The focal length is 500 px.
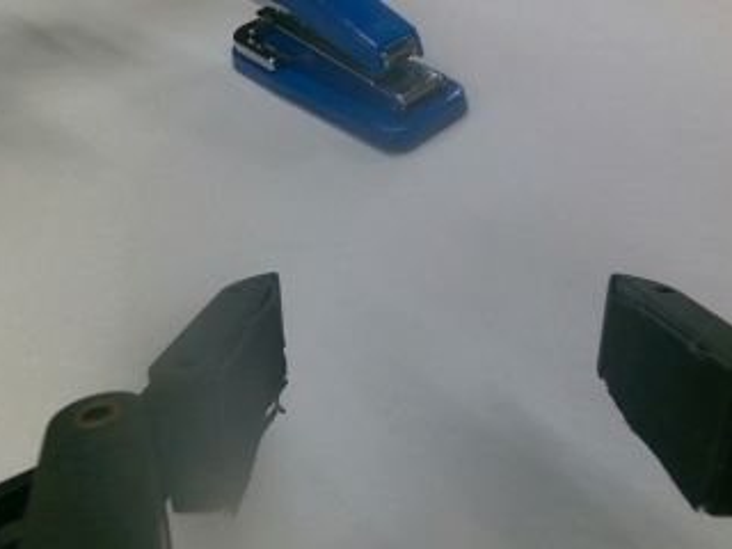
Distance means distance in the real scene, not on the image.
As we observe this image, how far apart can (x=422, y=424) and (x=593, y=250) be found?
0.084m

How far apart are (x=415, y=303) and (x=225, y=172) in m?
0.108

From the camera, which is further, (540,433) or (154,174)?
(154,174)

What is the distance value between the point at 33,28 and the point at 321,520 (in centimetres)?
37.5

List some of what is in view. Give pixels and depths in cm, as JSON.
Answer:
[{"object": "stapler", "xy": [355, 62], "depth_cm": 21.6}]

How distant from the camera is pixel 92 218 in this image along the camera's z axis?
0.682 ft

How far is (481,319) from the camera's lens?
0.153m

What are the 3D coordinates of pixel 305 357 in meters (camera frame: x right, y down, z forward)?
(-0.018, 0.025, 0.153)

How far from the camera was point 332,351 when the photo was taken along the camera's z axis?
15.3 centimetres

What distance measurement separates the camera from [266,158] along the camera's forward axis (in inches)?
8.61

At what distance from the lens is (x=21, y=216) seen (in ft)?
0.706

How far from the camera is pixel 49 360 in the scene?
166 millimetres

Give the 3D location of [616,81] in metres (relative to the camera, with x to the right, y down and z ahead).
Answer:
(0.116, -0.090, 0.222)

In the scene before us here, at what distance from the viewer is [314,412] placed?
14.1 cm

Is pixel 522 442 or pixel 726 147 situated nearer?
pixel 522 442

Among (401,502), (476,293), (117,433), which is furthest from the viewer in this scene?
(476,293)

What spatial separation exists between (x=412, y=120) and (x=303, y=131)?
0.053 meters

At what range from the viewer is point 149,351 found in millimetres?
163
